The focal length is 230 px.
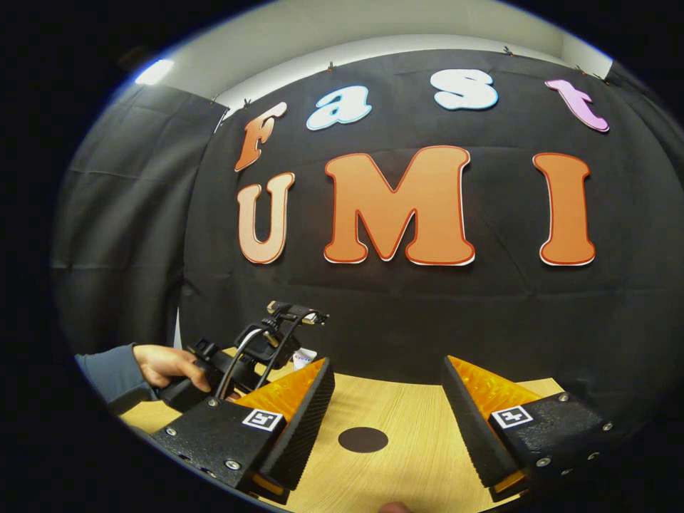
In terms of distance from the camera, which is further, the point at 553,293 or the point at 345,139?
the point at 345,139

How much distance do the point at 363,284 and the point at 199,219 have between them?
78.2 cm

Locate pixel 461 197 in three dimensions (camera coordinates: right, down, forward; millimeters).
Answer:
(242, -144, 413)

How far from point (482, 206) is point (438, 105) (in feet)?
1.153

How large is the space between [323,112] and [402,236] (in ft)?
1.867

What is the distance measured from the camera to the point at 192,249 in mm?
822

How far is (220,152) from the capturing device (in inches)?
34.45

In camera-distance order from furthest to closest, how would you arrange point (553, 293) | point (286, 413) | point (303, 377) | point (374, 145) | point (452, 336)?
point (374, 145)
point (452, 336)
point (553, 293)
point (303, 377)
point (286, 413)

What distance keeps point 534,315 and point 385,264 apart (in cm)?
36.9

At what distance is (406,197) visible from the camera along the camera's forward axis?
473mm

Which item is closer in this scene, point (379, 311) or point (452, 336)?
point (452, 336)

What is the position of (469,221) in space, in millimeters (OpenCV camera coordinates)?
(255, -84, 408)

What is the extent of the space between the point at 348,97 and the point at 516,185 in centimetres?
61.2

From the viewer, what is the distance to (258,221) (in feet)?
2.372

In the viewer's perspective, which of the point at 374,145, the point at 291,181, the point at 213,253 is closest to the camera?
the point at 374,145

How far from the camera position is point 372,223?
51.6cm

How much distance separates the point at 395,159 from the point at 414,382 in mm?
652

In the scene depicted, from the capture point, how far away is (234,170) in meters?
0.825

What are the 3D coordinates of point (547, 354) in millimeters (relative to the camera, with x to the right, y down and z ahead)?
(466, 265, 319)

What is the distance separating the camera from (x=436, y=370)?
1.540 feet

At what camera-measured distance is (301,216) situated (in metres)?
0.622

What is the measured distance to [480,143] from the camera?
387 millimetres
